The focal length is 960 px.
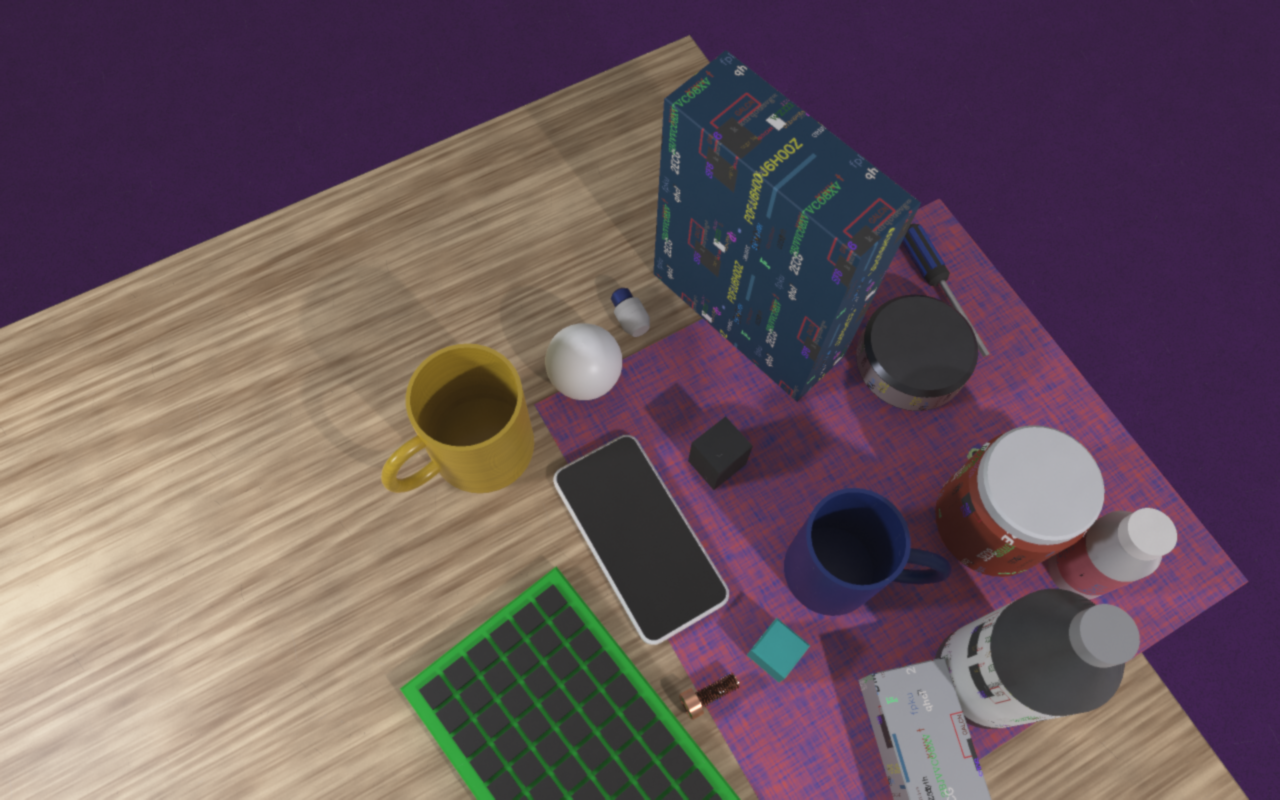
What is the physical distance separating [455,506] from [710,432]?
192mm

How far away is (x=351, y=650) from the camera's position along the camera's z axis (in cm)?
65.7

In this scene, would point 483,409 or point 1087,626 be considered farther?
point 483,409

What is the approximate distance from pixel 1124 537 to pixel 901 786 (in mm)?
208

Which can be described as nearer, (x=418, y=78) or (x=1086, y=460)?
(x=1086, y=460)

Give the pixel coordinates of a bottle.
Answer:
[1114,552]

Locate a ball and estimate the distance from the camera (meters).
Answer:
(583, 361), 0.682 meters

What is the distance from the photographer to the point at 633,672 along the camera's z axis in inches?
25.23

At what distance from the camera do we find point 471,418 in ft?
2.357

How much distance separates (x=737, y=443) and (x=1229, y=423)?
1313 millimetres

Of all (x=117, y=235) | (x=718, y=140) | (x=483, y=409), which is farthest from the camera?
(x=117, y=235)

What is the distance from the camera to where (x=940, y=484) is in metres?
0.709

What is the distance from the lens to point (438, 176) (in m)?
0.805

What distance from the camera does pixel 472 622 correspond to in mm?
665

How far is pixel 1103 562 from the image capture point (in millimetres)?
616

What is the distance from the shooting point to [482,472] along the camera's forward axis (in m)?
0.658

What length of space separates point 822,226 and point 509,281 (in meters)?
0.305

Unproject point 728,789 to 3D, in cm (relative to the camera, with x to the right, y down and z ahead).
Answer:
(5.6, 24.8, 61.4)

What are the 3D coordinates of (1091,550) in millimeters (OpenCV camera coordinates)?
(292, 97, 624)
